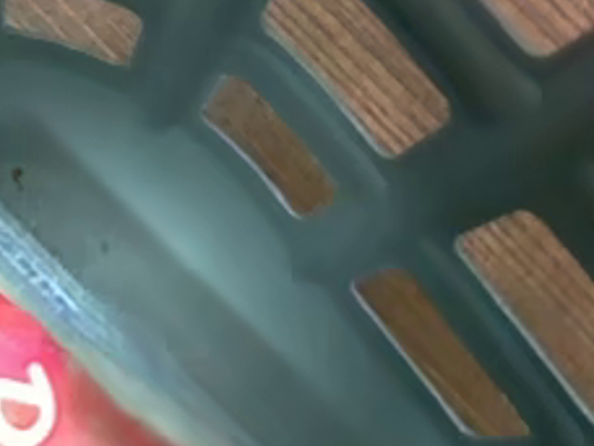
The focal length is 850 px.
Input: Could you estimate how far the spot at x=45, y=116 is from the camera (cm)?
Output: 14.9
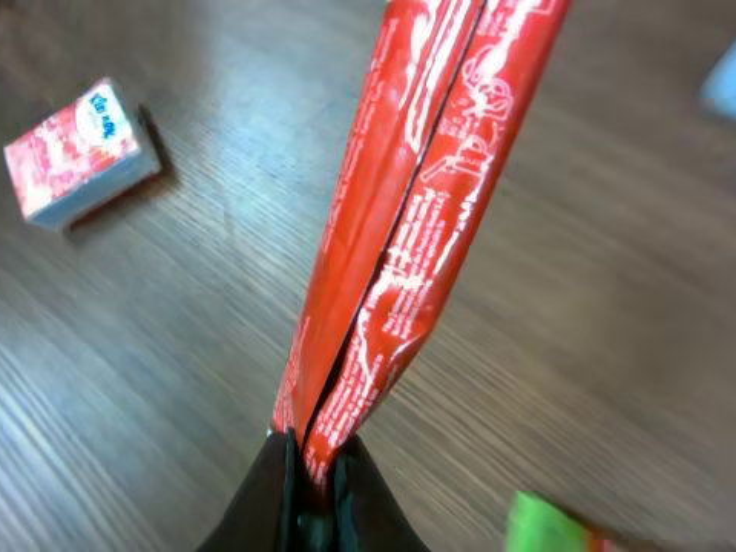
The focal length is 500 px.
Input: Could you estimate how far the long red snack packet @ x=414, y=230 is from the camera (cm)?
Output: 7.6
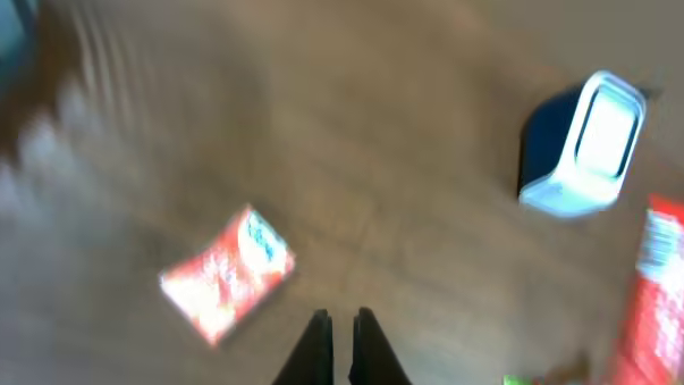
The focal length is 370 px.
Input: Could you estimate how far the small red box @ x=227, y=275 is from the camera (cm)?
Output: 23.4
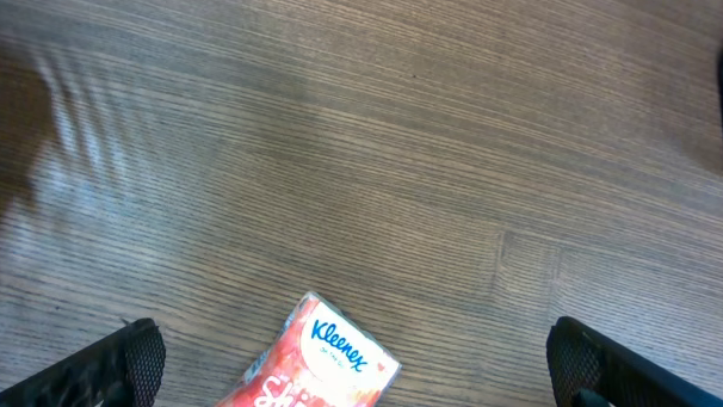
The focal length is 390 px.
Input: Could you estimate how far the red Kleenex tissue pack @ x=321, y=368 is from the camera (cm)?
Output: 16.0
